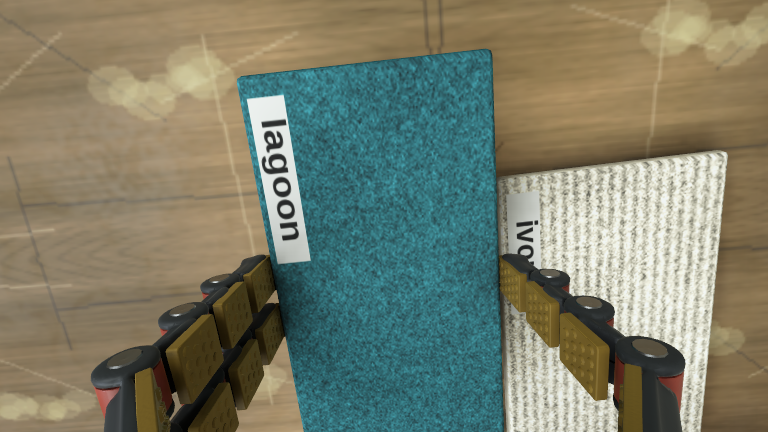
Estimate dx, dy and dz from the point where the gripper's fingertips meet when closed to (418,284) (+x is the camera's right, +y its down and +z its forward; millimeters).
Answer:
(15, -3, 2)

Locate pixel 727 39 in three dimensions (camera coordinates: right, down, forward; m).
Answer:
(0.195, -0.100, 0.194)

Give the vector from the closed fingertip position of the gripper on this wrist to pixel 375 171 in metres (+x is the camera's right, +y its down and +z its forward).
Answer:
(-0.006, -0.056, -0.011)

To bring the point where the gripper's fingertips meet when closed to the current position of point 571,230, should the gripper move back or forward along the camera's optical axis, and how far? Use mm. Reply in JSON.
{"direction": "forward", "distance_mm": 36}

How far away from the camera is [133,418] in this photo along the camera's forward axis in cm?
7.0

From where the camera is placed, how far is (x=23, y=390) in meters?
0.245

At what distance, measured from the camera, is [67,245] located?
22.1 cm

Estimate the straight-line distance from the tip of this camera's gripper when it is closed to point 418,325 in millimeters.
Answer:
25

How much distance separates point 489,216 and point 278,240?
0.099 m

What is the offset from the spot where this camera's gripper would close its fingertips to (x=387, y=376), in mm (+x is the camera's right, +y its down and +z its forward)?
(0, 47, 14)

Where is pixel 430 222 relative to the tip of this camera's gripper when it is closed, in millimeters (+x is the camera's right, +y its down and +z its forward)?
(20, -33, -5)

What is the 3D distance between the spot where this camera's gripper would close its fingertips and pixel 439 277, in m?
0.026

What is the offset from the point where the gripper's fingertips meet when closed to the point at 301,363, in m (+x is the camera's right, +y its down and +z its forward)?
(-0.045, 0.039, 0.011)

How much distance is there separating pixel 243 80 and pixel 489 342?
0.554ft

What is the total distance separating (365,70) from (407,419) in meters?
0.177

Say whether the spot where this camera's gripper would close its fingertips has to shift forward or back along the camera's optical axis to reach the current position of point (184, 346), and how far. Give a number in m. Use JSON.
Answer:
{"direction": "back", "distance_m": 0.068}

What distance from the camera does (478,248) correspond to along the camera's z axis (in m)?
0.163

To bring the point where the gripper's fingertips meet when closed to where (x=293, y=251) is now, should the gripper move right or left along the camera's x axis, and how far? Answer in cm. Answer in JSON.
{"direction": "left", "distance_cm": 4.5}

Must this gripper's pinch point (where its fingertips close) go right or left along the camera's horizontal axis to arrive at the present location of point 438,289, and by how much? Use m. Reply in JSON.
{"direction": "right", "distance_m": 0.025}

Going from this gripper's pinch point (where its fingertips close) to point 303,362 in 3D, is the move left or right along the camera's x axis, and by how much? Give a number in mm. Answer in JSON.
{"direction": "left", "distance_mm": 43}
